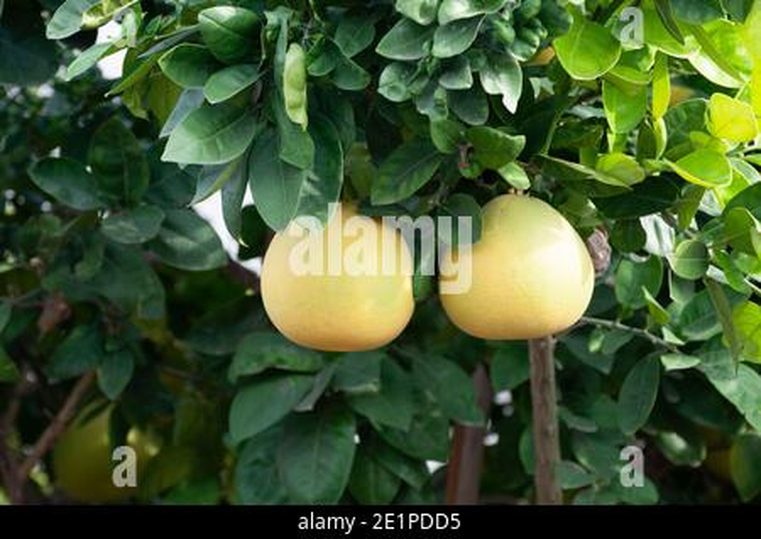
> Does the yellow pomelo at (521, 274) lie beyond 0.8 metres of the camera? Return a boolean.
true
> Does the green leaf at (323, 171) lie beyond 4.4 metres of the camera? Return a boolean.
false
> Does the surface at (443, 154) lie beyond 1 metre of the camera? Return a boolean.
true
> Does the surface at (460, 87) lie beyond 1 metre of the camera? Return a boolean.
true
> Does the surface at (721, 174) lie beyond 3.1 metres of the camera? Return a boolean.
false
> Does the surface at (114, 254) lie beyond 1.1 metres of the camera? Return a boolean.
true
